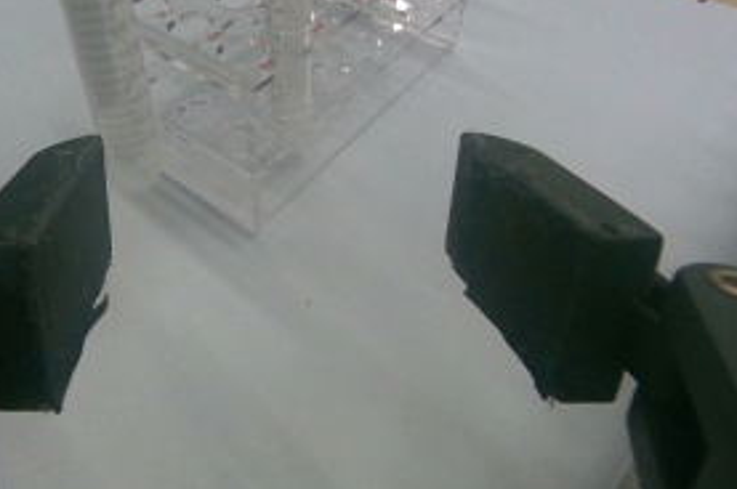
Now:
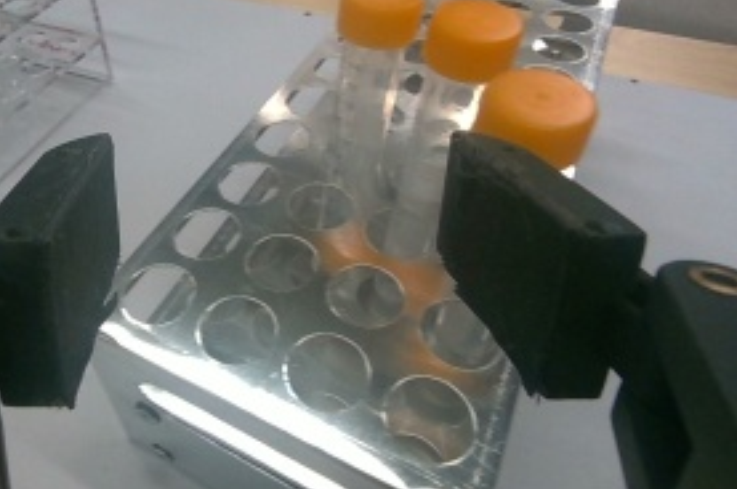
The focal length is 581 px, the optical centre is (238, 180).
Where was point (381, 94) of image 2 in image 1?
out of view
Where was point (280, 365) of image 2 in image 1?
out of view
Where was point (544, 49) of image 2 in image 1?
out of view
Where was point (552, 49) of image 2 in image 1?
out of view
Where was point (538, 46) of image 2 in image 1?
out of view
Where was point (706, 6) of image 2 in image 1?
out of view
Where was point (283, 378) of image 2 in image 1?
out of view
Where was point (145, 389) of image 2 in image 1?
out of view
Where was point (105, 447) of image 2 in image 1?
out of view
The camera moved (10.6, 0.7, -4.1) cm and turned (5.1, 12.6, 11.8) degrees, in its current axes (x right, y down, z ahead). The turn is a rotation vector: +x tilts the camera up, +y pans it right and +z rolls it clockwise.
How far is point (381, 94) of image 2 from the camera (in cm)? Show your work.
In image 1: out of view, so can't triangulate
Depth by eye ≈ 15.7 cm
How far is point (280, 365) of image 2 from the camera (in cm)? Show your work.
In image 1: out of view, so can't triangulate
Depth by eye ≈ 13.3 cm
